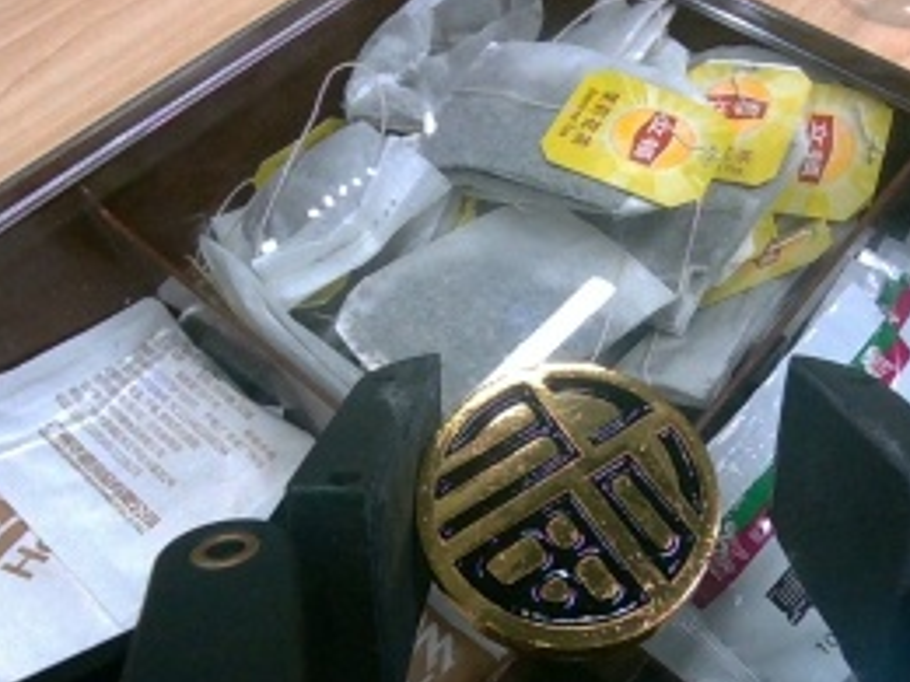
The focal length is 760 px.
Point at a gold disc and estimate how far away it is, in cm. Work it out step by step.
Position in the image: (565, 505)
Edges: (418, 508), (719, 508)
Span in pixels = 719 - 418 = 301 px
Real span ≈ 2.9 cm
Distance from the camera = focal length * real span / span in pixels = 760 * 2.9 / 301 = 7.3 cm
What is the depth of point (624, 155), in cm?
14.2
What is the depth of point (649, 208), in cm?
14.0
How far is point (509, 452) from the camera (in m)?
0.07
